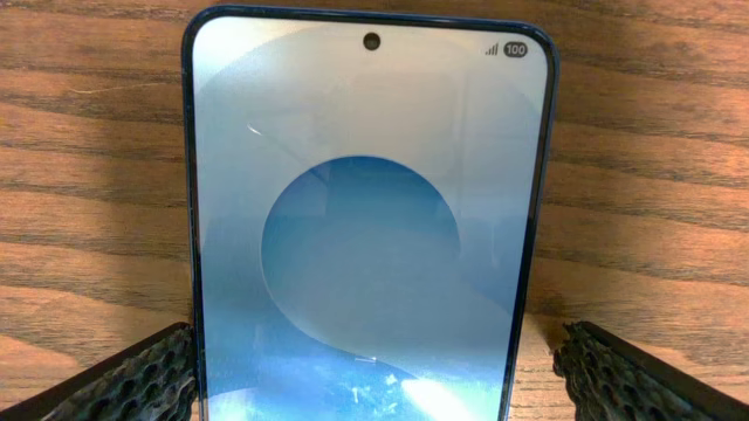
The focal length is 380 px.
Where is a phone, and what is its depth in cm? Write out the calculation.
Pixel: (368, 116)
Edges: (190, 213), (536, 213)
Apparent size = 536 - 190 = 346 px
Real size ≈ 7.9 cm
Distance from the camera = focal length × real size / apparent size = 380 × 7.9 / 346 = 8.7 cm
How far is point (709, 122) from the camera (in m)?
0.087
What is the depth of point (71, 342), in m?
0.095
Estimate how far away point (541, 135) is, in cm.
8.4
